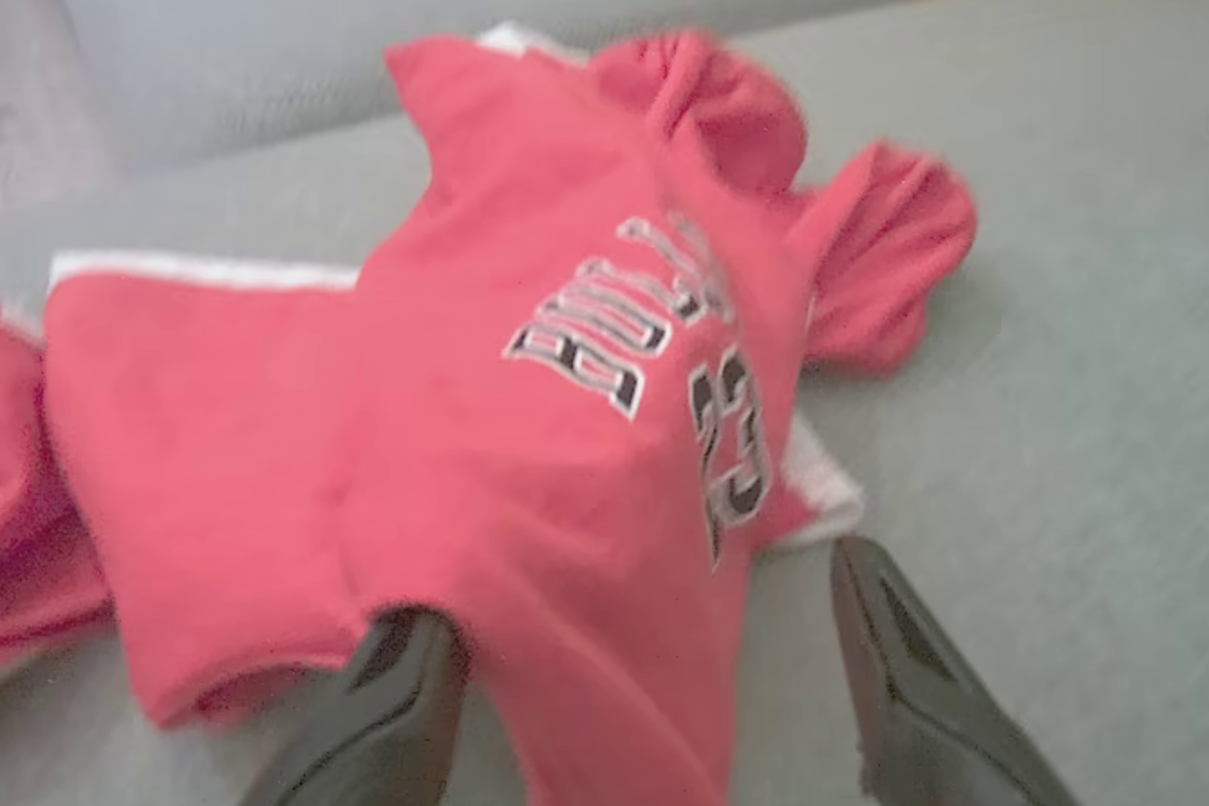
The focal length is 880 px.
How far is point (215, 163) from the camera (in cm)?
34.2
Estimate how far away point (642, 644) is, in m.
0.116
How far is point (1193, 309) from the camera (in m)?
0.263
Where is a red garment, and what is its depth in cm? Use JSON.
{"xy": [481, 434], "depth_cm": 11.6}
